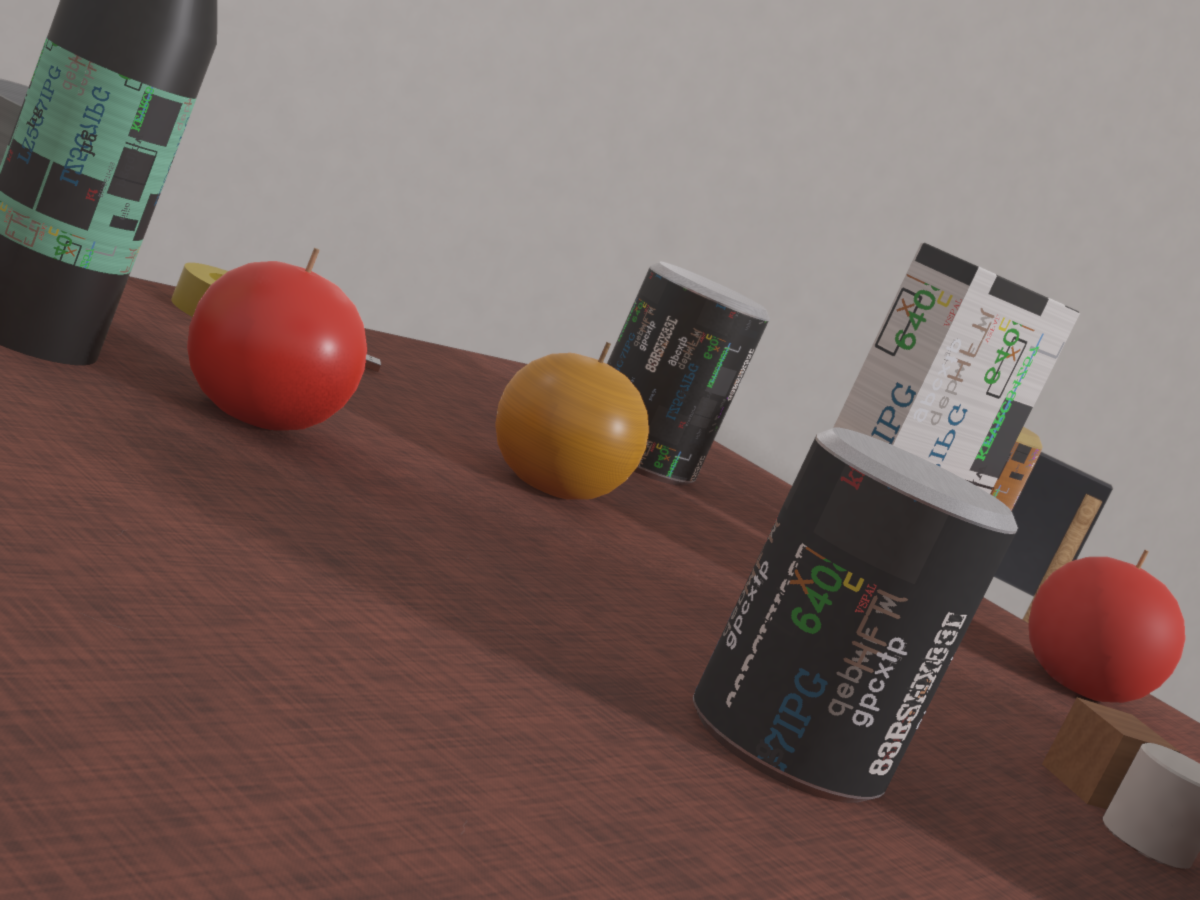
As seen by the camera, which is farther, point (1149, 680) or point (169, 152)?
point (1149, 680)

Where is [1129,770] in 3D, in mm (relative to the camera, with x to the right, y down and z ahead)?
(211, 127, 662)

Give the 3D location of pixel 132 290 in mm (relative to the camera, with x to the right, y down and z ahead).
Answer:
(-233, -80, 831)

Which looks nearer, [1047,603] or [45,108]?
[45,108]

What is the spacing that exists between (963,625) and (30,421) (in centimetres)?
32.6

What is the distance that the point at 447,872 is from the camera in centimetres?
39.5

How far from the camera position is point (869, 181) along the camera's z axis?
3769mm

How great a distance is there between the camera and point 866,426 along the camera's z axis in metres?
0.788

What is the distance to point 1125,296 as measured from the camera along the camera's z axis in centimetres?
416.0

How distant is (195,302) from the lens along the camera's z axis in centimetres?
83.0

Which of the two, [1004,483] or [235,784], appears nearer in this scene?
[235,784]

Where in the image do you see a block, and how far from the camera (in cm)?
(1097,750), 68.6 cm

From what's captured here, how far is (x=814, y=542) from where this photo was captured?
544 millimetres

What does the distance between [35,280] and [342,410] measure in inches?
6.89

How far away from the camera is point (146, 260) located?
322.8 centimetres

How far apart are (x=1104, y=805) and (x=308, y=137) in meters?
2.796

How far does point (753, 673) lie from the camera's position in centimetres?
55.2

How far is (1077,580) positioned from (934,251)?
0.197 metres
